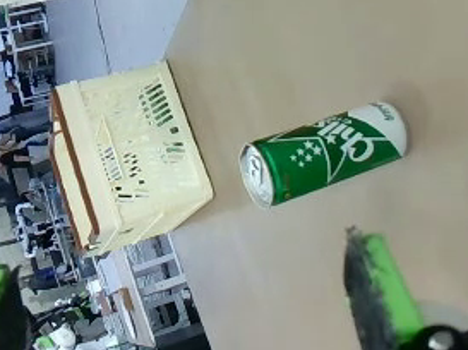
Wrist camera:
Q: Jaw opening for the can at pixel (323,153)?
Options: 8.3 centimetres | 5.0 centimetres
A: 5.0 centimetres
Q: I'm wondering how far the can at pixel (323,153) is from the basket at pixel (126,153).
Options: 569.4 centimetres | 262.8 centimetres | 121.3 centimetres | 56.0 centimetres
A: 56.0 centimetres
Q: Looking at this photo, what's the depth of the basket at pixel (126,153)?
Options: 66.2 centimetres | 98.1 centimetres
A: 98.1 centimetres
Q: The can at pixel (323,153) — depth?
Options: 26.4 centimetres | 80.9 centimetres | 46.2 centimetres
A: 46.2 centimetres
